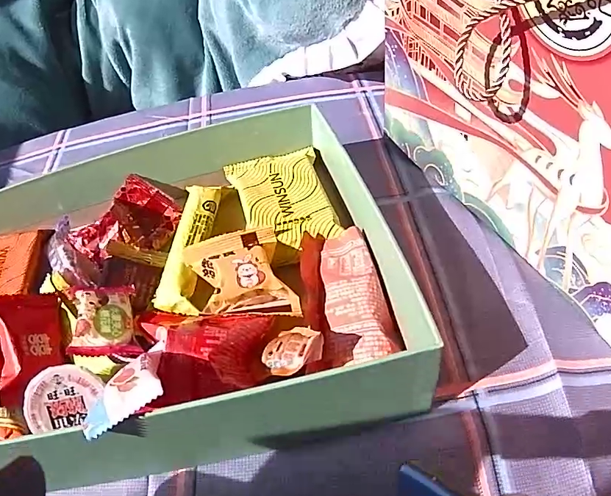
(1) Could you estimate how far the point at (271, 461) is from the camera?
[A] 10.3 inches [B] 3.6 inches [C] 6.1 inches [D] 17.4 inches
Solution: [A] 10.3 inches
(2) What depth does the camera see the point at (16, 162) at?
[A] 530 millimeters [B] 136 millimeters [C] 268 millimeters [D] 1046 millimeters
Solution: [A] 530 millimeters
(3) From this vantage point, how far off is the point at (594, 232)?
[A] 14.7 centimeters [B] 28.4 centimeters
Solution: [B] 28.4 centimeters
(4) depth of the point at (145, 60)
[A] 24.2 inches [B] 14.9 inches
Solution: [A] 24.2 inches
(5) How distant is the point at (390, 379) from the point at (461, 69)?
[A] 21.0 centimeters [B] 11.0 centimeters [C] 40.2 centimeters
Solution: [A] 21.0 centimeters
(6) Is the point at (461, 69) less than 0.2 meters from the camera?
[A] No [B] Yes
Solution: [A] No
